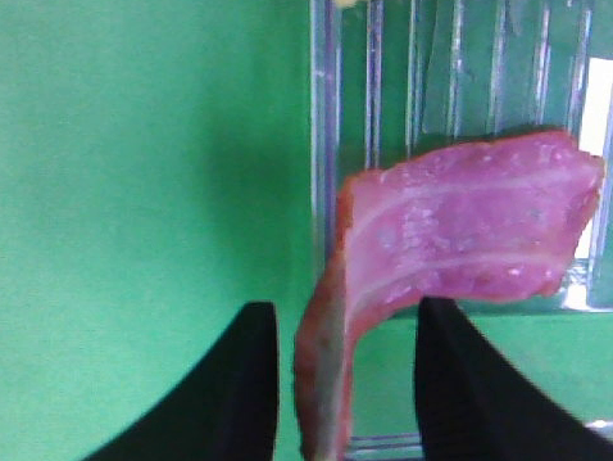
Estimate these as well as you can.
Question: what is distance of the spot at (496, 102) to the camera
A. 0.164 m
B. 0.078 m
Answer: A

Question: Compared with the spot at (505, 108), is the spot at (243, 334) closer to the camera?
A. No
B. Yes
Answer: B

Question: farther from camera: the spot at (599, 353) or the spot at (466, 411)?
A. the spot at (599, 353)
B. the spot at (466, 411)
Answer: A

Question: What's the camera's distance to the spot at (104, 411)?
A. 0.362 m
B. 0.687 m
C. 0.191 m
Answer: C

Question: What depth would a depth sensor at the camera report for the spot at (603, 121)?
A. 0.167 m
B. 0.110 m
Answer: A

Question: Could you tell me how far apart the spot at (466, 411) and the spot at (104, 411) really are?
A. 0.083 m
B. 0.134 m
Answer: B

